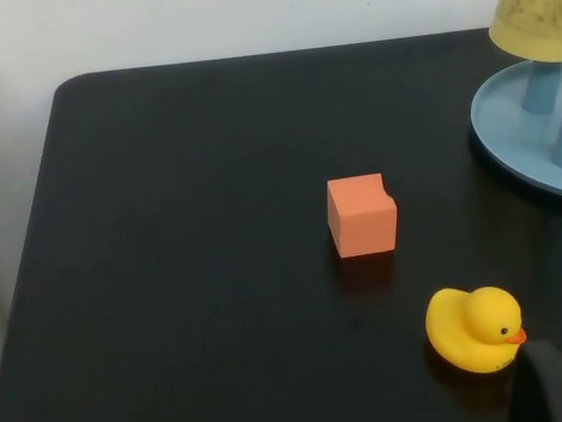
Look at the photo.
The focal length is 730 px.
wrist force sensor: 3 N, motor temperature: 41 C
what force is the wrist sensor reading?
3 N

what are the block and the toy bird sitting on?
a dark table

Along the viewing direction, how far away is the duck at pixel x=475, y=327 (mm)?
About 387mm.

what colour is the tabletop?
black

Can you measure the duck at pixel x=475, y=327 to the point at x=187, y=311 (mm)?
About 170mm.

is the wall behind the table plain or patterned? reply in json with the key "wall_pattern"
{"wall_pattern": "plain"}

